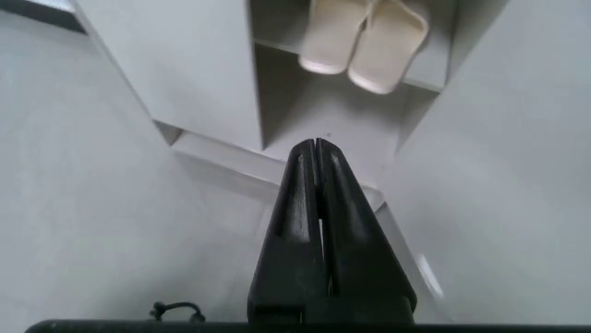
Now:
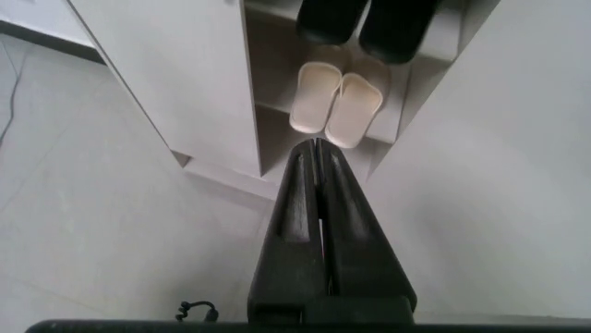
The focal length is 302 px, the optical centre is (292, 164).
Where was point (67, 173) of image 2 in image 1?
[38, 156]
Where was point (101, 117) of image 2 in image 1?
[81, 95]
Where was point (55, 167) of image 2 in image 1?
[25, 150]
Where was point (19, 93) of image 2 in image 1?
out of view
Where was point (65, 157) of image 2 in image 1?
[37, 139]
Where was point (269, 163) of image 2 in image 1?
[272, 137]
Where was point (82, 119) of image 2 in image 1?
[61, 97]
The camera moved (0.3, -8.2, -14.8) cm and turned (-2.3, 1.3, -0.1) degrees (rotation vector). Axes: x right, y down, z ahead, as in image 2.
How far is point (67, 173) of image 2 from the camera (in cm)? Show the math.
Same point in image 1: (38, 156)
Lens distortion: small
Without the rotation = (38, 156) rotated by (2.3, -1.3, 0.1) degrees = (26, 143)
Parallax in x = 26 - 67 = -41 px
Pixels from centre = 26 - 292 = -266 px
Depth = (focal length * move right - pixels from centre * move ahead) / parallax = (302 * 0.3 - (-266) * (-14.8)) / (-41) = (90.6 - 3936.8) / (-41) = -3846.2 / (-41) = 93.8 cm
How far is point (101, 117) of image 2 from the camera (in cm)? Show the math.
Same point in image 1: (81, 95)
Lens distortion: small
Without the rotation = (81, 95) rotated by (2.3, -1.3, 0.1) degrees = (69, 80)
Parallax in y = 80 - 117 = -37 px
Pixels from centre = 80 - 164 = -84 px
Depth = (focal length * move down - pixels from centre * move ahead) / parallax = (302 * (-8.2) - (-84) * (-14.8)) / (-37) = (-2476.4 - 1243.2) / (-37) = -3719.6 / (-37) = 100.5 cm
